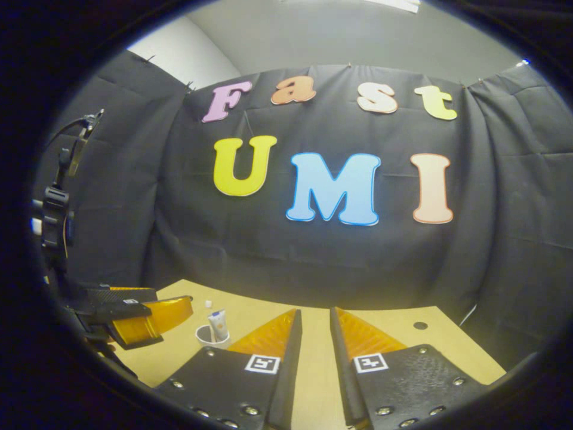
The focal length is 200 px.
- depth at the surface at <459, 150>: 550 mm
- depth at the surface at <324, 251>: 711 mm
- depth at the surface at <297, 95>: 806 mm
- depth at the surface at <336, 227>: 704 mm
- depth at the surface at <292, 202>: 760 mm
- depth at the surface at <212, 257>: 848 mm
